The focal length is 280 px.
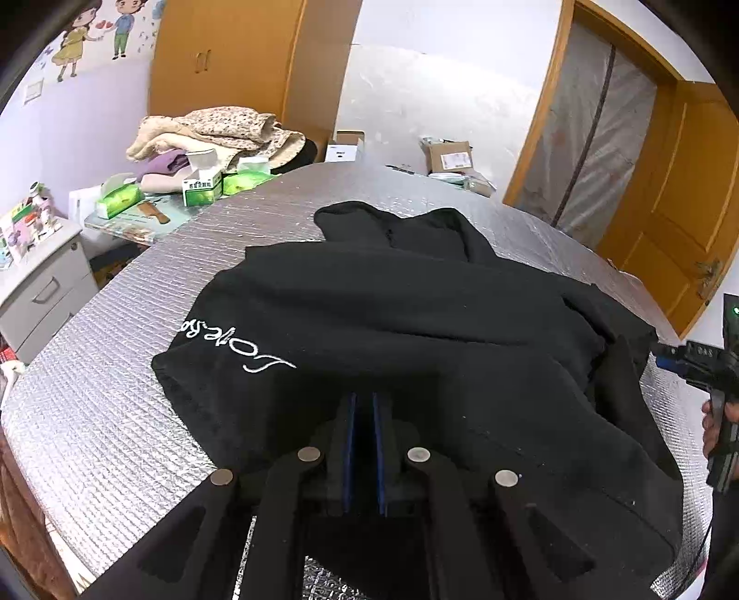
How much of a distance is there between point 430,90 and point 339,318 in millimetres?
1421

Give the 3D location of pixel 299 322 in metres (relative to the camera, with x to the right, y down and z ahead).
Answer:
(-0.037, -0.001, 0.156)

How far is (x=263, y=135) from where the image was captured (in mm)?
599

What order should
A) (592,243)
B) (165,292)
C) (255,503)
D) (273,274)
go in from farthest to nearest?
(592,243)
(165,292)
(273,274)
(255,503)

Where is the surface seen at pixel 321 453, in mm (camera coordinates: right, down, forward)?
(-14, 39, 78)

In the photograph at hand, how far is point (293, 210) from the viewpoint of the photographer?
0.32 metres

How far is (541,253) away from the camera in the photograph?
0.38m

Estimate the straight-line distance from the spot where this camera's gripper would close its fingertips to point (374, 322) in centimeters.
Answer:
4.7

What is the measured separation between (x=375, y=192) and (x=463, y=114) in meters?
1.11

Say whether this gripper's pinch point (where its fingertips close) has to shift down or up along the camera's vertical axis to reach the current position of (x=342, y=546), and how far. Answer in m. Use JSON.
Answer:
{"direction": "down", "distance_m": 0.057}

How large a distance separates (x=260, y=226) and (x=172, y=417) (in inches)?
8.70

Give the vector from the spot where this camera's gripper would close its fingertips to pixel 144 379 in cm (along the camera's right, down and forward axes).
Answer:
(-13.7, 0.0, 0.2)

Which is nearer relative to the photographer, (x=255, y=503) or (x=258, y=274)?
(x=255, y=503)

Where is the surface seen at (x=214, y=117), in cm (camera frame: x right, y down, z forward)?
(-43.7, -59.2, 56.6)

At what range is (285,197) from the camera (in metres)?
0.35

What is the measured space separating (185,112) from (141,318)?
3.966ft

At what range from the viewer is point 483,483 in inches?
2.58

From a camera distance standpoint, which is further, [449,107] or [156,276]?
[449,107]

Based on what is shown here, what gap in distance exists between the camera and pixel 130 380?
13.0 cm

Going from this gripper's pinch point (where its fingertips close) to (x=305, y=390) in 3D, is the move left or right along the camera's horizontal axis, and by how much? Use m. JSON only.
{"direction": "left", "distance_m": 0.029}

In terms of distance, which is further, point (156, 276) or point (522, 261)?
point (522, 261)

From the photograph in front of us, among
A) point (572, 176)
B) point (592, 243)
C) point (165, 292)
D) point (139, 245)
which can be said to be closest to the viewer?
point (165, 292)

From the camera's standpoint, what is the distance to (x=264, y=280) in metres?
0.17

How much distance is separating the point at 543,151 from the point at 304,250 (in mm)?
1725

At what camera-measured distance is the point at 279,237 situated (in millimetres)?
267

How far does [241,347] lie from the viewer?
0.467 feet

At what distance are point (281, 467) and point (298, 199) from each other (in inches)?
13.79
